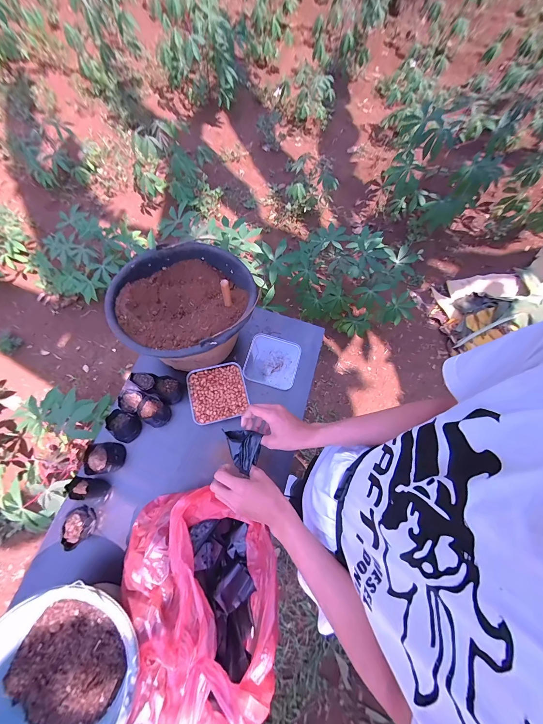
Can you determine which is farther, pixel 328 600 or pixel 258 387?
pixel 258 387

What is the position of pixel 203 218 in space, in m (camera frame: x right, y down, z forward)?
(-0.461, -0.969, 1.822)

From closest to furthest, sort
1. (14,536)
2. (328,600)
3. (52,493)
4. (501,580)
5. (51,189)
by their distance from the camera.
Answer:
(501,580) → (328,600) → (52,493) → (14,536) → (51,189)

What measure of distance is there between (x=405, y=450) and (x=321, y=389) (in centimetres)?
123.7

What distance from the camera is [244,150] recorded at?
2066 mm

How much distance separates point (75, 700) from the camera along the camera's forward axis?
457 mm

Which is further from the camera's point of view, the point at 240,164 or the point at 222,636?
the point at 240,164

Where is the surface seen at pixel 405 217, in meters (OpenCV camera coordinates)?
(1.025, -1.102, 2.052)

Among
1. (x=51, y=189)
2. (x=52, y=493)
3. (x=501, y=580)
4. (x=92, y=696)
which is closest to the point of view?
(x=501, y=580)

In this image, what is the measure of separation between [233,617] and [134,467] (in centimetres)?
39.2

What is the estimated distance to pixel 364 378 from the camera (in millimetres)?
1640

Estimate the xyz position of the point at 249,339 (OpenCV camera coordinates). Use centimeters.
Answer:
(-6.8, -7.1, 82.9)

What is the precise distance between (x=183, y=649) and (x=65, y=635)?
0.783 ft

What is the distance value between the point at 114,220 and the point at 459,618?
2.29 m

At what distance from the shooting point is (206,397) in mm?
729

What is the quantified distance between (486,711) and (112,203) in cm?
258.6

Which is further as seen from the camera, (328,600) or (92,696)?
(92,696)

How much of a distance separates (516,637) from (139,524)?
0.63 m

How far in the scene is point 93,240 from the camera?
1423 mm

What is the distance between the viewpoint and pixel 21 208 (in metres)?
1.84

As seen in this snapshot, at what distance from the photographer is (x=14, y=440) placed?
1368 mm

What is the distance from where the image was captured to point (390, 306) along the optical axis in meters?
1.47

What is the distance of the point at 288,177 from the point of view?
6.631 feet
